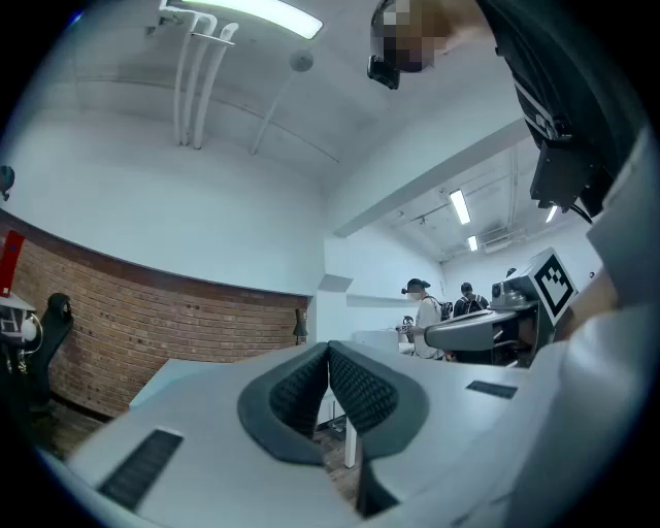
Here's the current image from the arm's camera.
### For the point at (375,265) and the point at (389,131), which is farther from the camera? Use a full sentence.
Given the point at (375,265) and the point at (389,131), the farther one from the lens is the point at (375,265).

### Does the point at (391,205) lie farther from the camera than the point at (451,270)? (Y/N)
N

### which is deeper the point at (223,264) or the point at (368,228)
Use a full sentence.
For the point at (223,264) versus the point at (368,228), the deeper object is the point at (368,228).

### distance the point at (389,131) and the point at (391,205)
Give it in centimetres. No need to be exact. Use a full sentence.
The straight-line distance between the point at (389,131) and the point at (391,205) is 90 cm.

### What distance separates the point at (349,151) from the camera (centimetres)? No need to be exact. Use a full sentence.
The distance from the camera to the point at (349,151) is 191 cm.

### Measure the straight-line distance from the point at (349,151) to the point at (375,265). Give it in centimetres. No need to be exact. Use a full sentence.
The actual distance between the point at (349,151) and the point at (375,265) is close to 181 cm.

